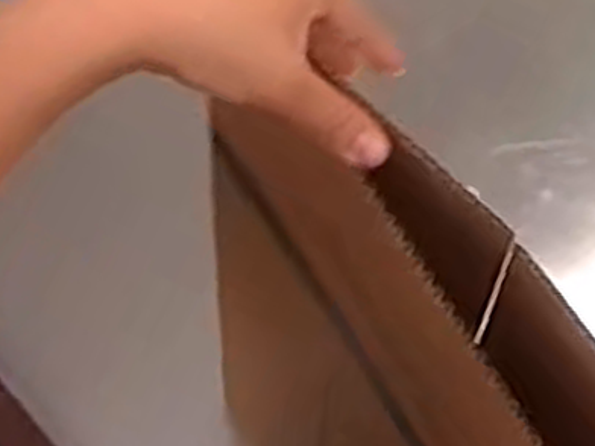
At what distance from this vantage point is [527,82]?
3.516 ft

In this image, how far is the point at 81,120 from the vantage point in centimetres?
89.2

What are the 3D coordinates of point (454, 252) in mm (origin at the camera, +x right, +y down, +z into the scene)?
(66, 13, 486)

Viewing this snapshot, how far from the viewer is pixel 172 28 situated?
0.44 metres

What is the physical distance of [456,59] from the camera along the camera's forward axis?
1098 millimetres

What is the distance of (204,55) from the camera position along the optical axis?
1.464ft

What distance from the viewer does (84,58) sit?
1.410 ft

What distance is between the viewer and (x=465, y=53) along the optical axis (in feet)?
3.60

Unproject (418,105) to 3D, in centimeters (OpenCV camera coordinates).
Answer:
(11.6, -11.3, 110.6)

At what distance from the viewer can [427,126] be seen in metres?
1.10

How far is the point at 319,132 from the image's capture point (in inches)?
18.47
